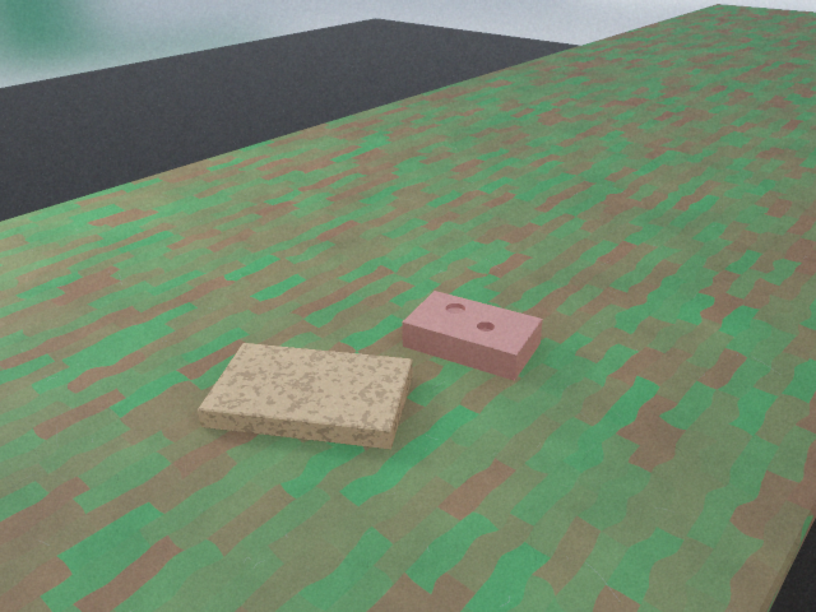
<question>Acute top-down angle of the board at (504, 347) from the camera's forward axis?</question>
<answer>60 degrees</answer>
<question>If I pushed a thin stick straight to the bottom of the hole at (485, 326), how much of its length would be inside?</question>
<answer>0.005 meters</answer>
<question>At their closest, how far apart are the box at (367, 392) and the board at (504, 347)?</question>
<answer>0.025 meters</answer>
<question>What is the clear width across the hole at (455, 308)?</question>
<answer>0.013 meters</answer>
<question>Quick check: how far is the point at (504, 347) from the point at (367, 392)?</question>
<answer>0.085 meters</answer>
